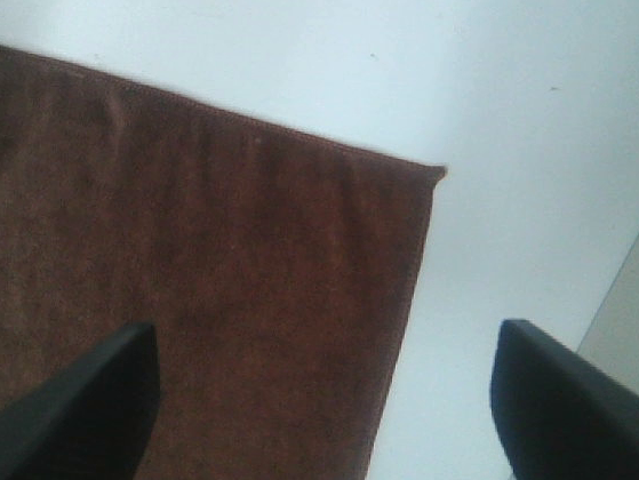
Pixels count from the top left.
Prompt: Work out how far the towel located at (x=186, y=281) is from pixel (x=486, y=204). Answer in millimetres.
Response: 155 mm.

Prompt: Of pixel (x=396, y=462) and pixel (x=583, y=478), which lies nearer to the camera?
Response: Pixel (x=583, y=478).

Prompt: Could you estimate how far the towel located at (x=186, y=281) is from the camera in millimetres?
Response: 298 mm.

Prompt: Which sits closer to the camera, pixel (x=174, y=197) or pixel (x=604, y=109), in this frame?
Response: Pixel (x=604, y=109).

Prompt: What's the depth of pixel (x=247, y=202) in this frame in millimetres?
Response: 289 mm.

